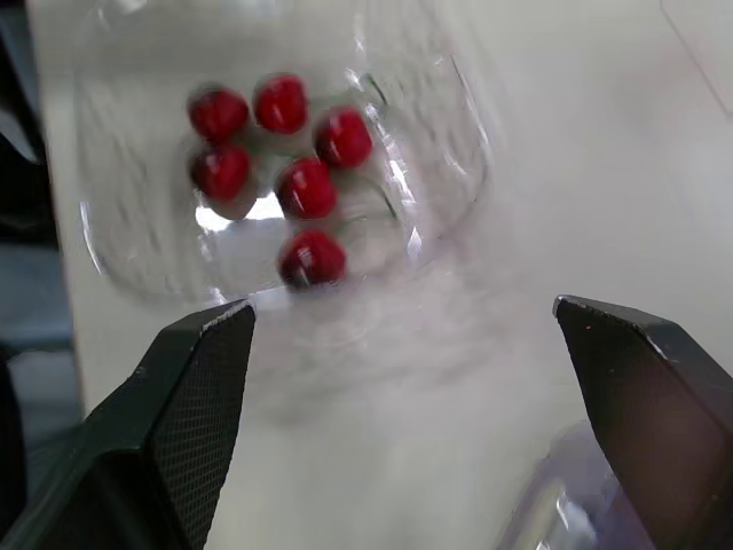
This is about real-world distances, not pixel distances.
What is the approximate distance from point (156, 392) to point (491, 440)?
0.188 m

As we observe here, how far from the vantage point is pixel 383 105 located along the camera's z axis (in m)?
0.264

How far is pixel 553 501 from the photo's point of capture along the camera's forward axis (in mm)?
164

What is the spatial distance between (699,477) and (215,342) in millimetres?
75

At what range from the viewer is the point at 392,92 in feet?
0.866

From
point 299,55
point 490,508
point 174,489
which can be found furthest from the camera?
point 299,55

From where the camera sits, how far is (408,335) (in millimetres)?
230

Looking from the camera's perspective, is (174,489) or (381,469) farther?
(381,469)

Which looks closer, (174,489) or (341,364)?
(174,489)

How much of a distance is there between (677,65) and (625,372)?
295 millimetres

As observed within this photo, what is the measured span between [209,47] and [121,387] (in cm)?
27.5

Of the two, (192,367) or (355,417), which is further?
(355,417)

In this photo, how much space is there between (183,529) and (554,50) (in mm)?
314

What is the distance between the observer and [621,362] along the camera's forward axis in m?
0.078

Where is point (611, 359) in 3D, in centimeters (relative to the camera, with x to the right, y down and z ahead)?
(4.4, 1.5, 8.1)

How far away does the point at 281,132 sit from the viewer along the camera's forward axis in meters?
0.247

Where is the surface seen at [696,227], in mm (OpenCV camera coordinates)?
(184, -28, 247)

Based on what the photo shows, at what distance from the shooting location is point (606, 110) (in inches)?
10.54

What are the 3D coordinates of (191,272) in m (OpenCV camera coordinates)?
(-0.093, -0.003, 0.238)

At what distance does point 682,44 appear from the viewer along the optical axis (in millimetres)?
285

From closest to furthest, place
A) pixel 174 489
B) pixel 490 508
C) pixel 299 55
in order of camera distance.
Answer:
pixel 174 489
pixel 490 508
pixel 299 55

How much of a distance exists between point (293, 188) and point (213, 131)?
58mm

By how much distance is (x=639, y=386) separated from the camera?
2.85 inches
